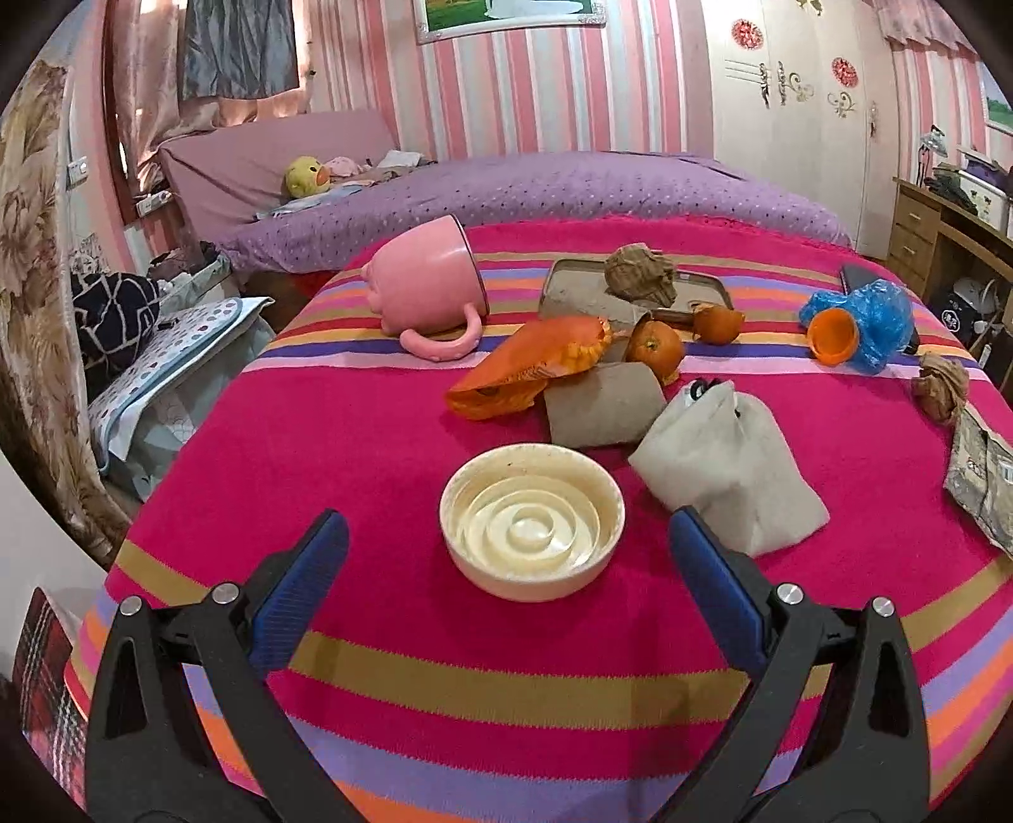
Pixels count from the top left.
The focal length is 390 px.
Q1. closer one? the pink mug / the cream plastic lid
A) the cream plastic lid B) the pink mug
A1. A

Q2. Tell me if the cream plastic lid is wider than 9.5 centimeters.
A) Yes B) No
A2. B

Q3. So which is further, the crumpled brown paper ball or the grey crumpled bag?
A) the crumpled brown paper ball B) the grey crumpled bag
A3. A

